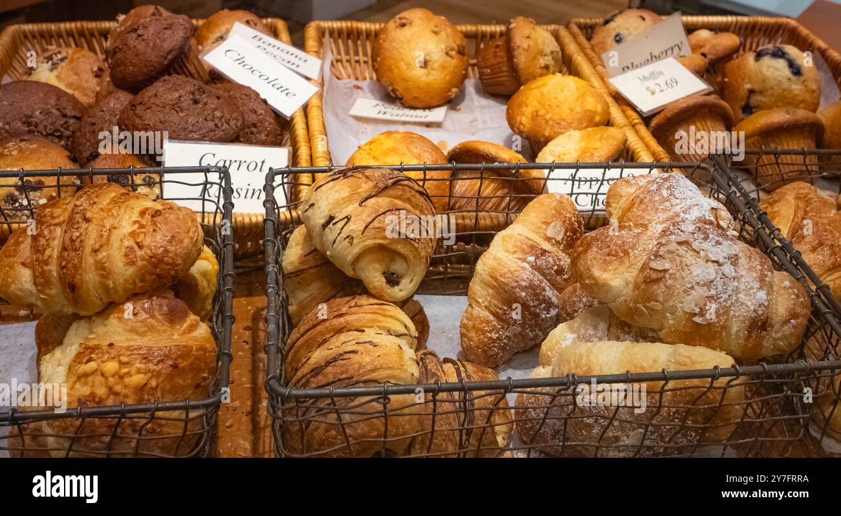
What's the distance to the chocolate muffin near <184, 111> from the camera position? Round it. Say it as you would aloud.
twenty-nine inches

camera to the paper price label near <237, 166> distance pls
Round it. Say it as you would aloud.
twenty-eight inches

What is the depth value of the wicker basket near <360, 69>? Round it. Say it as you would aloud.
thirty-eight inches

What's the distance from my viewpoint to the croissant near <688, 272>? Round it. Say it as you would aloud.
twenty-one inches

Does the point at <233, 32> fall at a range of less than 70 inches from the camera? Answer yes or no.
yes

